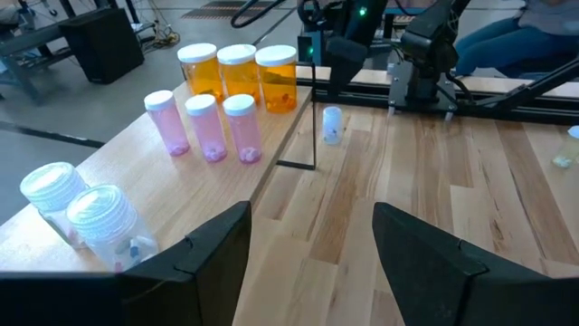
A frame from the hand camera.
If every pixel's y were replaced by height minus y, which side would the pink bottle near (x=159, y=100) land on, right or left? Left.
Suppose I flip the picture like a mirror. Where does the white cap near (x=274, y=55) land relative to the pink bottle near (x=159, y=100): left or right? Left.
